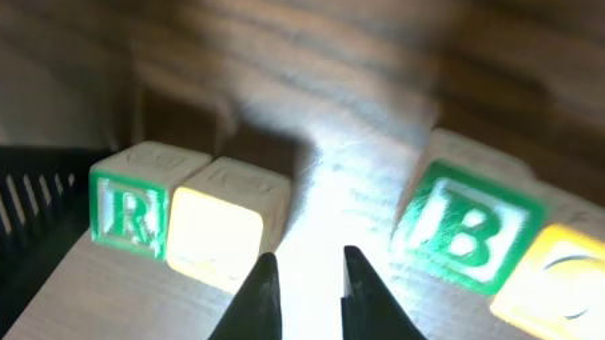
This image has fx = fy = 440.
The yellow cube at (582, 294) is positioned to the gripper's right.
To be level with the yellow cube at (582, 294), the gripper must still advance 0.008 m.
